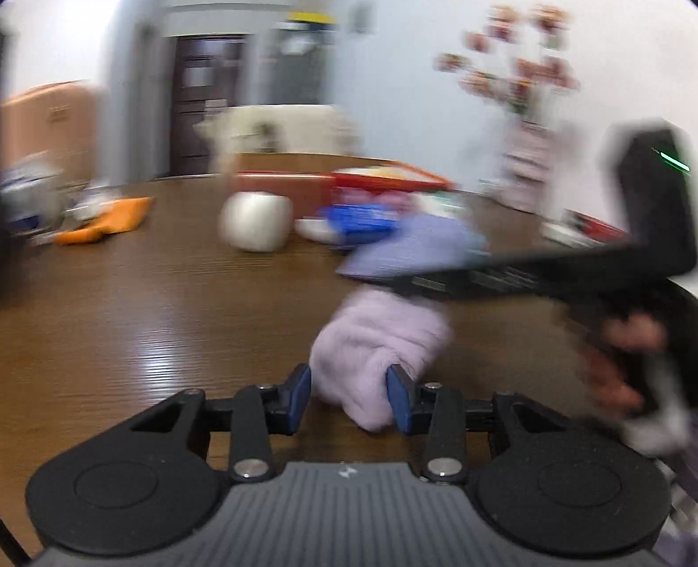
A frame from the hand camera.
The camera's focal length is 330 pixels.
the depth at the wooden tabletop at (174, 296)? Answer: 24.7 cm.
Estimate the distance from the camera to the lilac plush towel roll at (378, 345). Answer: 15.2 cm.
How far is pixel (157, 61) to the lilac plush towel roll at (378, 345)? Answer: 476.8 cm.
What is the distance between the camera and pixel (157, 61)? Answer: 300.8 cm.
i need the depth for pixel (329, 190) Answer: 39.0 cm.
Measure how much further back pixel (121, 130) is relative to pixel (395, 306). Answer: 220.8 cm.
